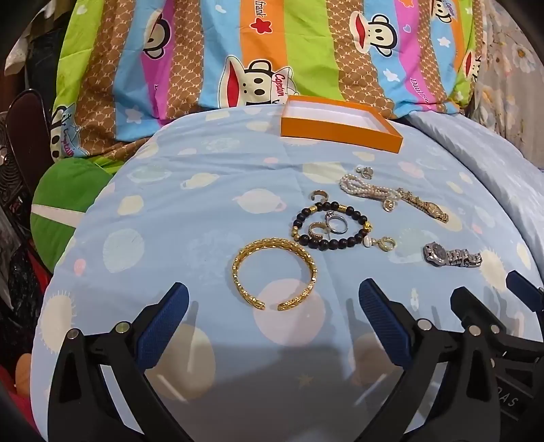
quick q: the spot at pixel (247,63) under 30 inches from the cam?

yes

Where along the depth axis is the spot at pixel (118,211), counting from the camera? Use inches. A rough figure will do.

around 8 inches

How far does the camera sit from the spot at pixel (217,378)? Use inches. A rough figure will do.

around 4 inches

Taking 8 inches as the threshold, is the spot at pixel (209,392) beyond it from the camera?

no

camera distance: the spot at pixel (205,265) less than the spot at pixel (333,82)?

yes

